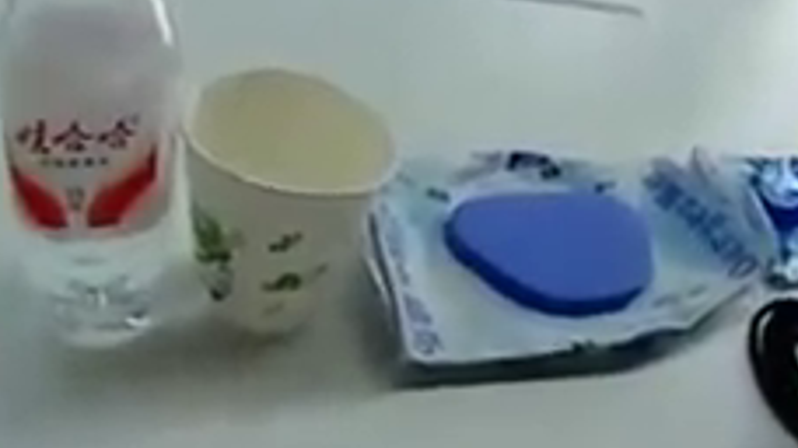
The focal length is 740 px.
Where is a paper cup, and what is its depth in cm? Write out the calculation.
Location: (292, 155)
Endpoints: (221, 311), (318, 79)
Span in the image = sqrt((318 - 221)^2 + (311 - 79)^2) = 251 px
Physical span ≈ 9.3 cm
Depth = focal length * physical span / span in the image = 740 * 9.3 / 251 = 27.4 cm
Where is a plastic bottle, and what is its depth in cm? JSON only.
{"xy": [82, 43], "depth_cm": 16.9}
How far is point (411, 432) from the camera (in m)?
0.27
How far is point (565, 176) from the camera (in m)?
0.39
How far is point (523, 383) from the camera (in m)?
0.29
